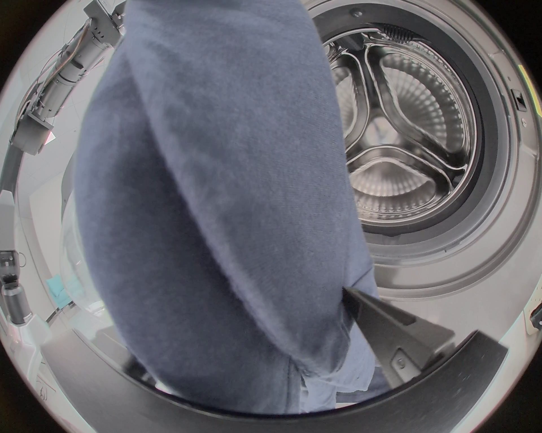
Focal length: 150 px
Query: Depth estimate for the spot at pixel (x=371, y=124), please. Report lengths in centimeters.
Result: 29.4 cm
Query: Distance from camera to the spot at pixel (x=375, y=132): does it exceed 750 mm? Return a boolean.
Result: false
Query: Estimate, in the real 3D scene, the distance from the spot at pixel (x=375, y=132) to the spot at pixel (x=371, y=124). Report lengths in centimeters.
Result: 2.4 cm
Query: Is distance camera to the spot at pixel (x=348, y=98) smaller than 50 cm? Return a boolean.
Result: true
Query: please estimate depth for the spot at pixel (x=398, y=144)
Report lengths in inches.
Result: 10.8 in
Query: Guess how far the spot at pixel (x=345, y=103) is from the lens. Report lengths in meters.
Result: 0.310 m
